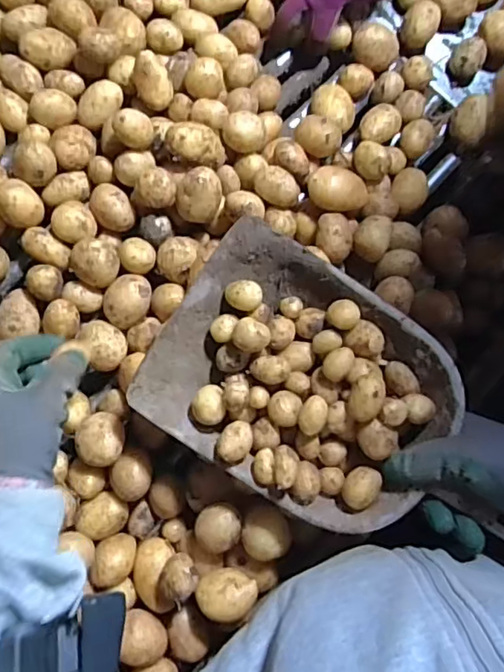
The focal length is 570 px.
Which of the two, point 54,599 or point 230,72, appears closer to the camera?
point 54,599

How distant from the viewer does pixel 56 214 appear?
1.750ft

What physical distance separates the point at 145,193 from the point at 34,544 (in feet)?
1.027

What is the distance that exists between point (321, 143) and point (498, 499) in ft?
1.180

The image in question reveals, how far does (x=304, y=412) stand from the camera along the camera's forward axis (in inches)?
17.95

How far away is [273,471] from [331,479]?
52mm

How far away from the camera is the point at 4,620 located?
0.342 meters

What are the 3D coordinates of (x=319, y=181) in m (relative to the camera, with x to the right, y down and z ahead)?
(0.065, -0.150, 0.537)

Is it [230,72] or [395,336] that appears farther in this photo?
[230,72]

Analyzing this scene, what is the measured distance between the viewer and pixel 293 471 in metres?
0.451

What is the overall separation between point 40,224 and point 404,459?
0.403 metres

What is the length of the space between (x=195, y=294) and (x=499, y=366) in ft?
1.076

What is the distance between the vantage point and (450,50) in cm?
64.6

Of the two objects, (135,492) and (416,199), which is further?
(416,199)

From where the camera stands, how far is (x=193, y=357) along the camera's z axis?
1.591ft

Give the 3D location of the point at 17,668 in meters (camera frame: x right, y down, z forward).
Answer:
(-0.134, 0.189, 0.335)

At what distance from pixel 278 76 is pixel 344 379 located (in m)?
0.364

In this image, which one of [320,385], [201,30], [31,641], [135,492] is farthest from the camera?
[201,30]

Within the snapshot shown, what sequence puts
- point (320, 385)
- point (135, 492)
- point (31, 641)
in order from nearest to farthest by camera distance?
point (31, 641) → point (320, 385) → point (135, 492)

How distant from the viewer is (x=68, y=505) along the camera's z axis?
51.8cm

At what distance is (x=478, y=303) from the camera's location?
0.603m

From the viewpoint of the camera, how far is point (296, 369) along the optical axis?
1.565 ft

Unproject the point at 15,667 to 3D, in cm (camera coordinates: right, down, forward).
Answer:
(-13.5, 18.8, 33.4)
